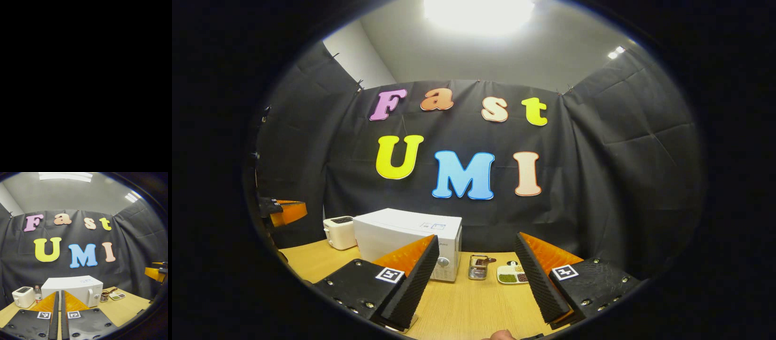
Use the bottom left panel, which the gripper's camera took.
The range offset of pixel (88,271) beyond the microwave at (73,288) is 49.8 centimeters.
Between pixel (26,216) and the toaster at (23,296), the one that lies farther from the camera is pixel (26,216).
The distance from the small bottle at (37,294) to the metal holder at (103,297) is 60.0 centimeters.
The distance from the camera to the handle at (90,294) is 45.0 centimeters.
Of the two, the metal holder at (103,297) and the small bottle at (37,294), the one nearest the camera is the small bottle.
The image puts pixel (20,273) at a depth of 62.0 centimeters.
